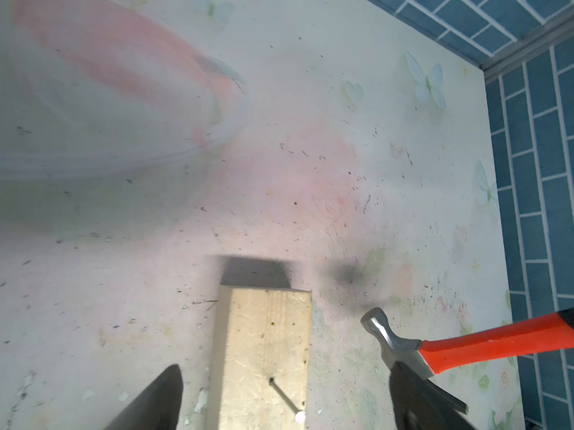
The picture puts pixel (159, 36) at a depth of 23.2 cm.
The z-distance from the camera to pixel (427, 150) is 40.9 cm.
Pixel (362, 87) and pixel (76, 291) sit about 38.8 cm from each other.
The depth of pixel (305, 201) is 28.0 cm.
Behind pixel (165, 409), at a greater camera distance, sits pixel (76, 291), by 10.1 cm.
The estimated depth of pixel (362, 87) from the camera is 35.4 cm.
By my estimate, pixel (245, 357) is 18.7 cm from the camera.
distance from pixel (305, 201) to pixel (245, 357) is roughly 16.2 cm
